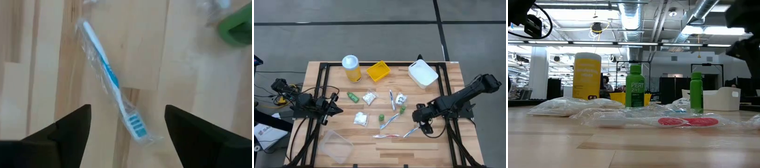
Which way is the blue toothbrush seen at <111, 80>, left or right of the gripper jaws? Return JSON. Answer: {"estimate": "left"}
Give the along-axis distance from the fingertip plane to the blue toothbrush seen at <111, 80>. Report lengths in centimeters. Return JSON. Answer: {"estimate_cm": 8.3}
